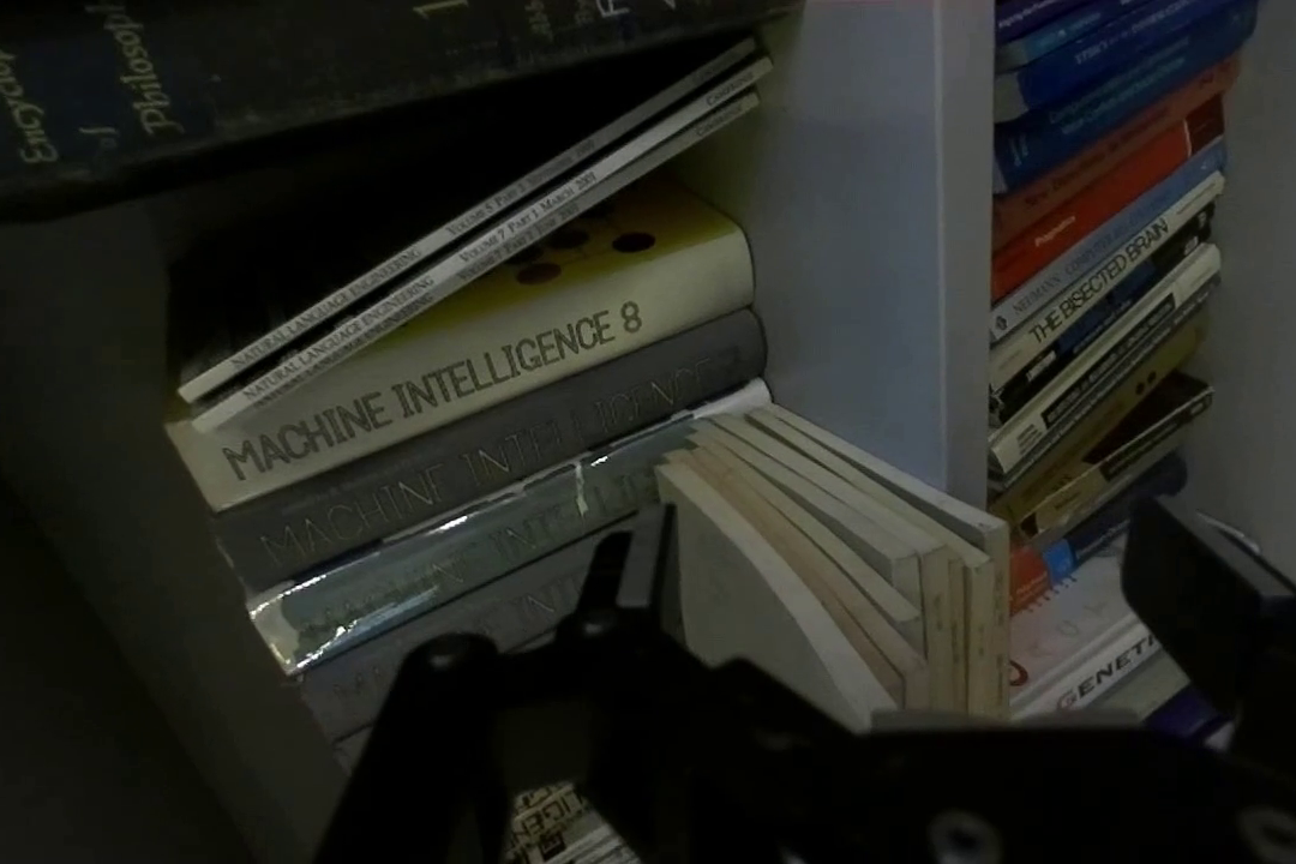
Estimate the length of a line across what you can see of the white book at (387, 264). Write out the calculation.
Physical span ≈ 24.1 cm
Edge pixels: (178, 390), (755, 44)
Span in pixels = sqrt((755 - 178)^2 + (390 - 44)^2) = 673 px
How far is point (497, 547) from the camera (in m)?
0.403
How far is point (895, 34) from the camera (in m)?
0.282
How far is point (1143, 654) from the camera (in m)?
0.643
